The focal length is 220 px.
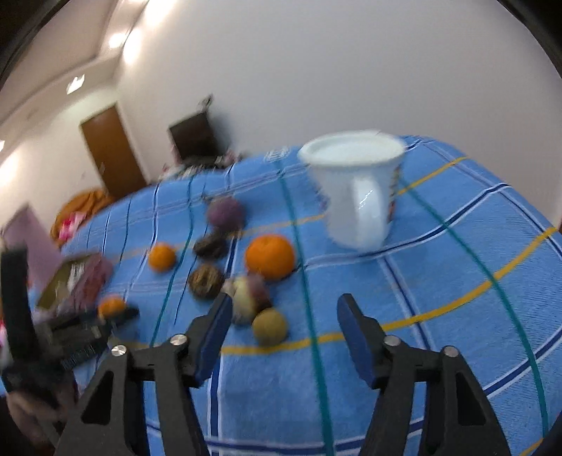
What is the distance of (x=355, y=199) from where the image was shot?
0.152m

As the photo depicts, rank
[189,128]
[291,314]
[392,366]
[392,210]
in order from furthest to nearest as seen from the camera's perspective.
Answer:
[189,128]
[392,210]
[291,314]
[392,366]

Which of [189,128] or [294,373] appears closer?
[294,373]

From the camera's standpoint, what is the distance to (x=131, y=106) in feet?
7.729

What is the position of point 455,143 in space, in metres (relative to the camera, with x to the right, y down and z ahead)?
(0.797, -0.458, 0.685)

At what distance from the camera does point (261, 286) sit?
0.162m

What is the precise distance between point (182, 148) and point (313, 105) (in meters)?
1.507

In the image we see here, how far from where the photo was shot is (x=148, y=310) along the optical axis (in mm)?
202

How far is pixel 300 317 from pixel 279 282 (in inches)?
1.75

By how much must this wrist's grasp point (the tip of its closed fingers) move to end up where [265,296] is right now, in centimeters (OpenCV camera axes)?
(-1.6, 0.5, 3.1)

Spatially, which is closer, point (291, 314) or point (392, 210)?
point (291, 314)

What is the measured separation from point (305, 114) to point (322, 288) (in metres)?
1.223

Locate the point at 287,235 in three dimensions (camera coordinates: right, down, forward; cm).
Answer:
(0.4, -0.7, 25.6)

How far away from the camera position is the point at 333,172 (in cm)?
16.1

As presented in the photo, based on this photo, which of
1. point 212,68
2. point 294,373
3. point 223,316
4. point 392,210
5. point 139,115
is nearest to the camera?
point 223,316

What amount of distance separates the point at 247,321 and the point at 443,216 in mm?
218

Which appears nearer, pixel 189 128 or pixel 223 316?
pixel 223 316

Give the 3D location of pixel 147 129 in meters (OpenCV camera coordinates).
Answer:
(-2.060, -1.692, 2.458)

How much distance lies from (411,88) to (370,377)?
1104mm

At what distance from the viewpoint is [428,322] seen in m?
0.129

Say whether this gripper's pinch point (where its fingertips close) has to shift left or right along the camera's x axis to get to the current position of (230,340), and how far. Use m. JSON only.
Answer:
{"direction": "left", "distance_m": 0.045}

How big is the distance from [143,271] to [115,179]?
441.3 cm

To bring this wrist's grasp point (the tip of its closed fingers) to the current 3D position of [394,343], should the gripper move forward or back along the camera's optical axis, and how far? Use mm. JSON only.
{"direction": "back", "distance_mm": 59}

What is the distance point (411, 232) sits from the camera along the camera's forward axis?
7.78 inches

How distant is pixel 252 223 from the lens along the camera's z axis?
29.3 centimetres

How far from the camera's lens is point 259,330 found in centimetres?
14.4

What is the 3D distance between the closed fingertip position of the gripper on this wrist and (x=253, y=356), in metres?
0.057
